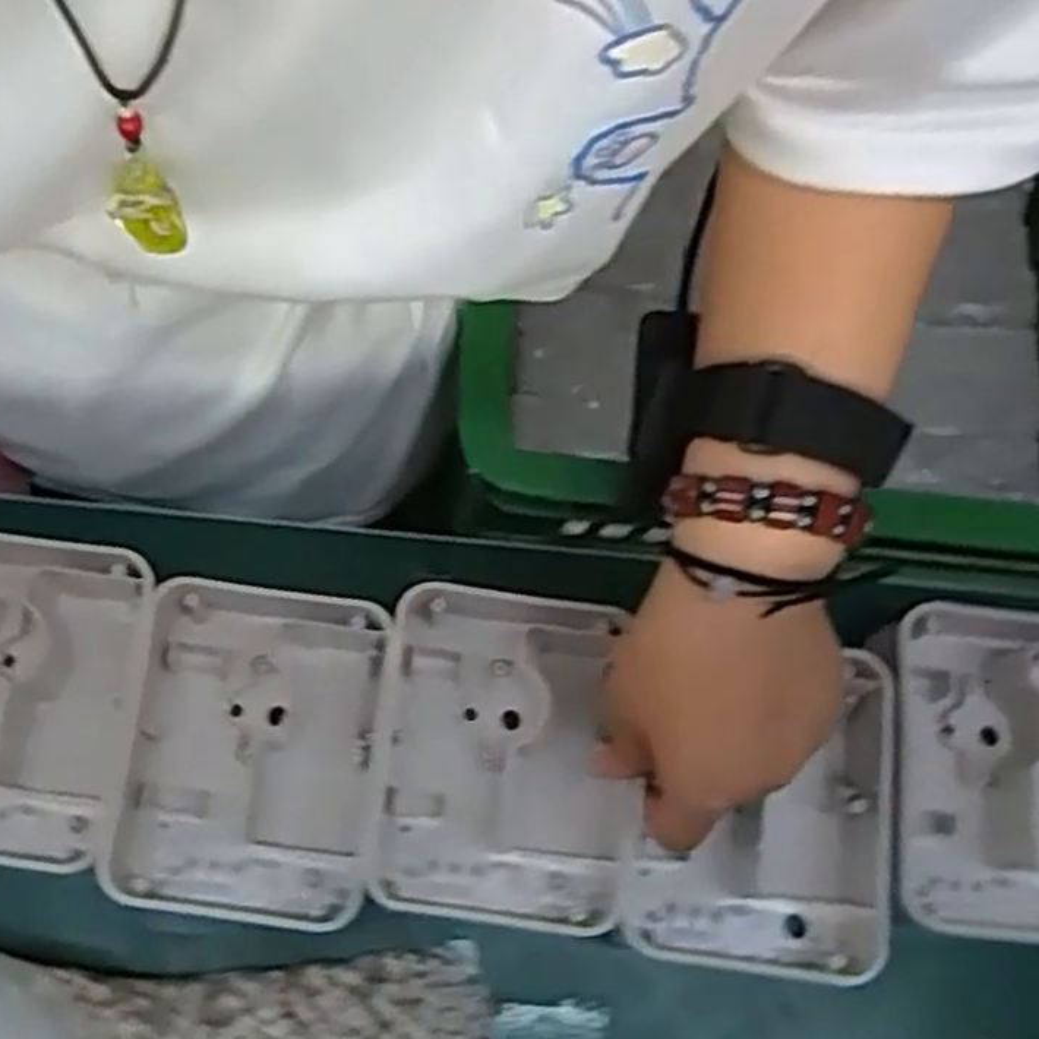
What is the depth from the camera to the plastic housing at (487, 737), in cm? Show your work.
Edge pixels: (502, 591), (502, 924)
True size across the view ~ 13.5 cm
Size in the image = 924 - 591 = 333 px
Focal length ~ 1100 px
Depth = focal length * true size / size in the image = 1100 * 13.5 / 333 = 44.6 cm
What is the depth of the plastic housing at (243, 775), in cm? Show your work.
Edge pixels: (272, 590), (227, 920)
True size across the view ~ 13.5 cm
Size in the image = sqrt((272 - 227)**2 + (920 - 590)**2) = 333 px
Depth = focal length * true size / size in the image = 1100 * 13.5 / 333 = 44.6 cm
